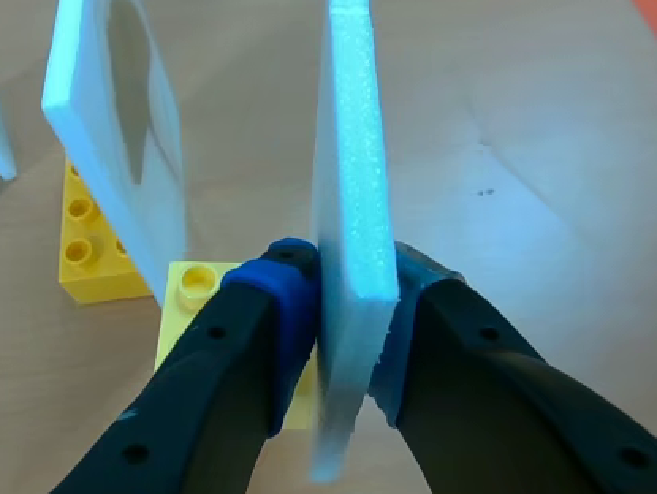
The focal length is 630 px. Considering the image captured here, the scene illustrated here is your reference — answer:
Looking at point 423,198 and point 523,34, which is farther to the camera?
point 523,34

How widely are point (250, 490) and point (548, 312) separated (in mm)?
107

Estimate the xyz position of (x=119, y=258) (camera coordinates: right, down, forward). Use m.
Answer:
(-0.065, 0.004, 0.190)

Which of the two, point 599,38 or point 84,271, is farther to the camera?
point 599,38

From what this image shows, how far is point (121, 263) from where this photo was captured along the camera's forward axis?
0.621 feet

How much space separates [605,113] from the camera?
9.42 inches

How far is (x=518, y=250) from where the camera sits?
0.699ft

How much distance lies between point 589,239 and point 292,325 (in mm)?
142

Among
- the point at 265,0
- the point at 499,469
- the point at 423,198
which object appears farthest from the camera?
the point at 265,0

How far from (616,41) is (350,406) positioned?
0.718ft

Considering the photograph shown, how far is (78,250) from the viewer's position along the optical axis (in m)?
0.191

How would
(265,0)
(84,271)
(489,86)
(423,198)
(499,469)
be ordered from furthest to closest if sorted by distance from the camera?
1. (265,0)
2. (489,86)
3. (423,198)
4. (84,271)
5. (499,469)

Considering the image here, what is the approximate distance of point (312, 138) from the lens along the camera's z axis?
23.4 cm

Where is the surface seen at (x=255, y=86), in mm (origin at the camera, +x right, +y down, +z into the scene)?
(-29, -64, 246)

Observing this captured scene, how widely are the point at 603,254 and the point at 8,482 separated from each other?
7.90 inches

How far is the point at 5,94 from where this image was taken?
9.67 inches

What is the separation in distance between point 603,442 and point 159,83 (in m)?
0.175

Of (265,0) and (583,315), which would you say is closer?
(583,315)

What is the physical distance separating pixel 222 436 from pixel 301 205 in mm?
145

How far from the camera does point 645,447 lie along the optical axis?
7.0 centimetres

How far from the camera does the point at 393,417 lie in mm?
117

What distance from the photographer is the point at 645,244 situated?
21.4 centimetres

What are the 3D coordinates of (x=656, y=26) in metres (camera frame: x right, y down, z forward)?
(0.133, -0.090, 0.260)
